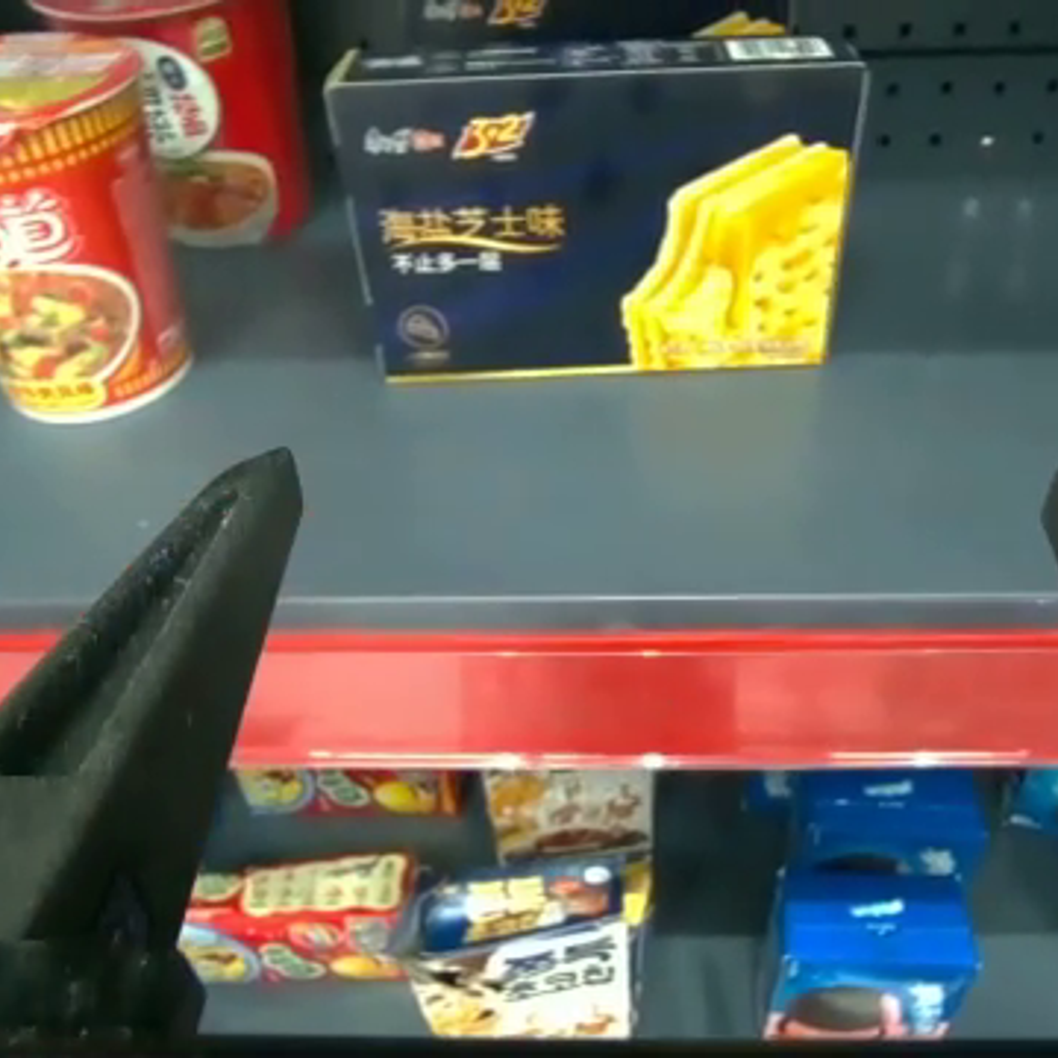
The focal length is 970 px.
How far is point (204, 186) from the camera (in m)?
0.367
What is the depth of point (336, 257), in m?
0.385
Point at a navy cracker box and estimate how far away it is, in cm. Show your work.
Location: (601, 186)
Edges: (352, 216), (848, 199)
Size in the image = √((848 - 352)² + (216 - 199)²) = 496 px
Physical size ≈ 14.8 cm
Depth = focal length · physical size / size in the image = 970 · 14.8 / 496 = 28.9 cm
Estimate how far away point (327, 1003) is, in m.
0.536
